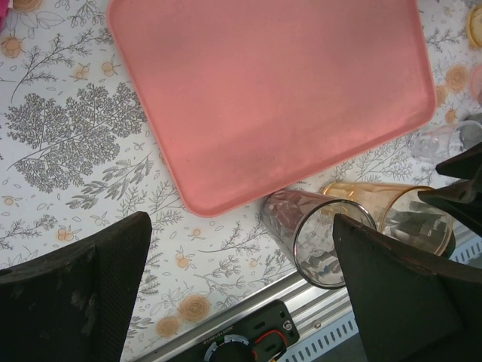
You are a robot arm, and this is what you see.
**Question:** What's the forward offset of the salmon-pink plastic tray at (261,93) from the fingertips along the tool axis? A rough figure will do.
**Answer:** roughly 237 millimeters

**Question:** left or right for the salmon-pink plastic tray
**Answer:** right

